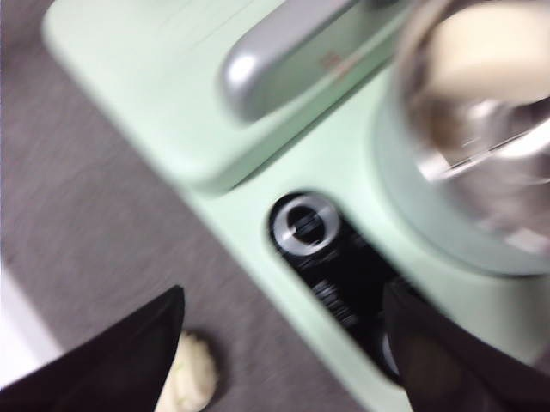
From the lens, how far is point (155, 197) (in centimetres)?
30.0

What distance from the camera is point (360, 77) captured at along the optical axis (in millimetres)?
242

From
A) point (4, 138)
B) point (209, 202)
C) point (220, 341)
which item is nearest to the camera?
point (209, 202)

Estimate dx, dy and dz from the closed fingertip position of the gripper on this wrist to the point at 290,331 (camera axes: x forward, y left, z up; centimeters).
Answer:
(15.0, -0.5, -6.0)

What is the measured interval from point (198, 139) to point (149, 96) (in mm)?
40

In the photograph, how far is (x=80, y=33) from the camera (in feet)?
0.77

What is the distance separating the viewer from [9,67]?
0.33m

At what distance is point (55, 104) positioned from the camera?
32.1 centimetres

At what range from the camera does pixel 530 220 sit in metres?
0.18

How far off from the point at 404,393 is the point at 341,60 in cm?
18.8

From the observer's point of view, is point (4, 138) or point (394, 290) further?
point (4, 138)

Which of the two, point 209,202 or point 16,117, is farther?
point 16,117

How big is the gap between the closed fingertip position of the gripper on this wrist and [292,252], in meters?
0.11

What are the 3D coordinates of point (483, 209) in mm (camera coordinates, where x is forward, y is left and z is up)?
(150, -77, -2)

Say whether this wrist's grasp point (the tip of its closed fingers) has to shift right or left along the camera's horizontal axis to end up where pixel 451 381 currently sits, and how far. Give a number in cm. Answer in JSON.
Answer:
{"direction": "right", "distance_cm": 3.4}

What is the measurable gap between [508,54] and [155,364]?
0.628 feet

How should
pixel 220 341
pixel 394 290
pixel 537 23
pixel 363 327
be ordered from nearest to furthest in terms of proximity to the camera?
pixel 394 290 < pixel 537 23 < pixel 363 327 < pixel 220 341

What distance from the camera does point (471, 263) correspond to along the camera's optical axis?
21.3cm

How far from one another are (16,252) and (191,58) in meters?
0.20

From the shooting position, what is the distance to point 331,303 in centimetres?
22.3

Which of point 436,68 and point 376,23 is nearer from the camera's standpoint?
point 436,68

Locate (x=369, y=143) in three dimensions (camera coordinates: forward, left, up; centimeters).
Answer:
(24.5, -5.5, 3.9)

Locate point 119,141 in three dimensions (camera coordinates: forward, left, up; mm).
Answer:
(312, 130, 51)

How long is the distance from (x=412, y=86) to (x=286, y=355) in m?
0.19

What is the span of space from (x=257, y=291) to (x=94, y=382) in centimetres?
20.9

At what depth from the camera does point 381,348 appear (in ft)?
0.70

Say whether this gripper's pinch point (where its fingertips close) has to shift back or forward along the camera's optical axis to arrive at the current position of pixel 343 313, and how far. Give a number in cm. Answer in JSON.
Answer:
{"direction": "forward", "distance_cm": 9.8}
